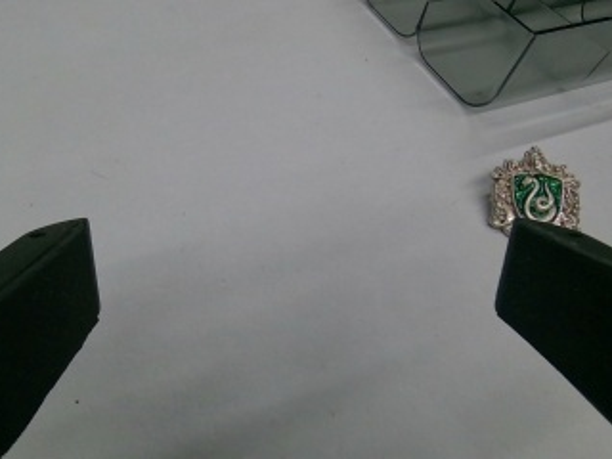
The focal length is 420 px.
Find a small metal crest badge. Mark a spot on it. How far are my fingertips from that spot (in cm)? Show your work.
Where the fingertips would meet: at (306, 237), depth ≈ 11.2 cm
Small metal crest badge: at (536, 188), depth ≈ 15.9 cm
Forward = object depth − fingertip depth = 15.9 − 11.2 = 4.7 cm
Right of the fingertips ≈ 9.3 cm
Down from the fingertips ≈ -1.8 cm
Total distance = √(forward² + right² + down²) = √(4.7² + 9.3² + (-1.8)²) = 10.6 cm
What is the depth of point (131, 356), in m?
0.125
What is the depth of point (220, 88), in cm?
19.7
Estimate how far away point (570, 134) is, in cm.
19.6
